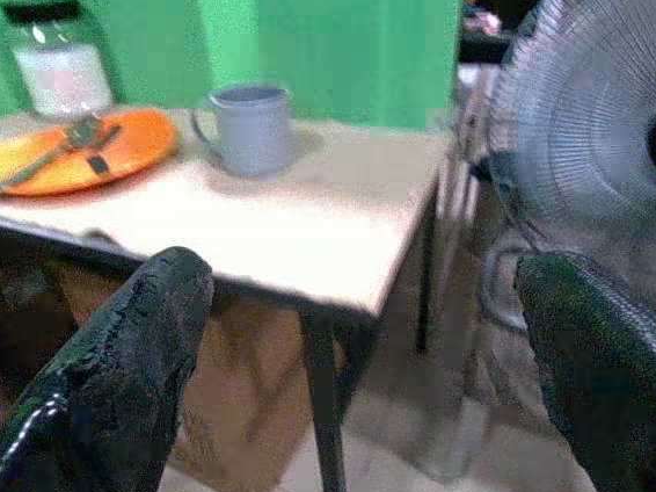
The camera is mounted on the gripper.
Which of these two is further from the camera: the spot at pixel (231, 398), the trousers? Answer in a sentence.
This photo doesn't show any trousers.
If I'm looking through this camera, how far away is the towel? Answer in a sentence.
I'd need a view that shows the towel, and this one doesn't.
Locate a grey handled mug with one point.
(248, 129)
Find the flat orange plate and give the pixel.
(138, 138)
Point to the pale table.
(311, 221)
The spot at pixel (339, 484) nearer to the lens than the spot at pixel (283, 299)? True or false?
false
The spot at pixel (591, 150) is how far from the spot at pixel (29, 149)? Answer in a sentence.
It comes to 67 cm.
